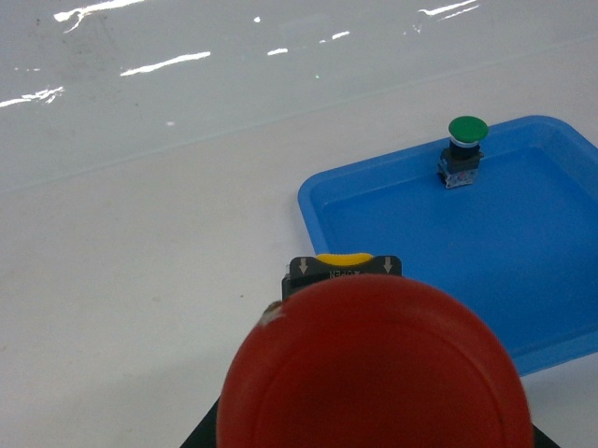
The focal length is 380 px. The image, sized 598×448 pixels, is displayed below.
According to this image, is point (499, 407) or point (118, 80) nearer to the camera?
point (499, 407)

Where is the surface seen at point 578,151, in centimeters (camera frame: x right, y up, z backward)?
(29.7, 9.1, -41.1)

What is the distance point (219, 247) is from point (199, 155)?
17.6cm

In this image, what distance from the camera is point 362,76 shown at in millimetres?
562

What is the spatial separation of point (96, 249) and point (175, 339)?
172mm

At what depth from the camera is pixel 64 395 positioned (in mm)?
345

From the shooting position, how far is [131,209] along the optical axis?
0.483m

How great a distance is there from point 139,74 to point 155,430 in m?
0.436

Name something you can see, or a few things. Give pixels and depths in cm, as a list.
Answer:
- red button (373, 369): 6.4 cm

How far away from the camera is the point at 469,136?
374mm

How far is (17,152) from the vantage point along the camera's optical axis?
516 mm

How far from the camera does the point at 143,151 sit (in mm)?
551

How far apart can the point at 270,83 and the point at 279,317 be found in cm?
53.5

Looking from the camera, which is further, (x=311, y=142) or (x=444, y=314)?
(x=311, y=142)

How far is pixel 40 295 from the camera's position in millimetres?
417

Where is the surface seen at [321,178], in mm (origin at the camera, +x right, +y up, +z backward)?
(15, 62, -425)

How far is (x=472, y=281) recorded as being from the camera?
0.358m

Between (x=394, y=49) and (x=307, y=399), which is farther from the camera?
(x=394, y=49)
